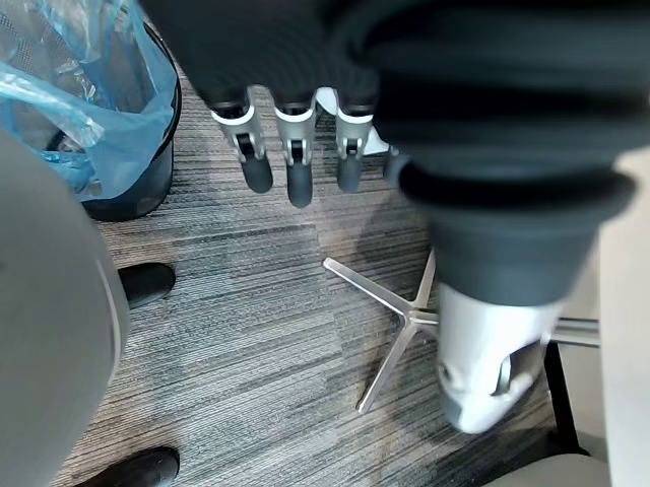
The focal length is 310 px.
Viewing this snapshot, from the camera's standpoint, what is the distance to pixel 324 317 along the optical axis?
650mm

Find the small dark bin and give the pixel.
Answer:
(122,192)

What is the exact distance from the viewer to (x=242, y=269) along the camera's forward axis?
591mm

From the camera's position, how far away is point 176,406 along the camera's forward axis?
0.516m

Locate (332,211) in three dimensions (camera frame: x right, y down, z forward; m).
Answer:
(-0.008, -0.088, 0.690)

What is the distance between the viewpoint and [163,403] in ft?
1.669

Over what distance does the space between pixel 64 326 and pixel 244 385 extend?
467 mm

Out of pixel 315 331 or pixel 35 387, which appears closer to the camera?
pixel 35 387

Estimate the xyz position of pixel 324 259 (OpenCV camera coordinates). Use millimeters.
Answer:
(-25, 19, 667)

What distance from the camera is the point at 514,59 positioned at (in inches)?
1.68

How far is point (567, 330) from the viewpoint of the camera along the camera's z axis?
0.408 metres

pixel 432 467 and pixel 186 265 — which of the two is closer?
pixel 186 265

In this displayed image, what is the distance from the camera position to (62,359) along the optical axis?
0.148 metres

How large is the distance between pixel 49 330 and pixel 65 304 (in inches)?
0.62

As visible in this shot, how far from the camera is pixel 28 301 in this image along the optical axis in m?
0.136

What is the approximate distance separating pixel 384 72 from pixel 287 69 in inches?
1.07

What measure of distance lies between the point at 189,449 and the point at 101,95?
552 mm

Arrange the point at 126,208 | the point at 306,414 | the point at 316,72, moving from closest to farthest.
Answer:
the point at 316,72 < the point at 126,208 < the point at 306,414
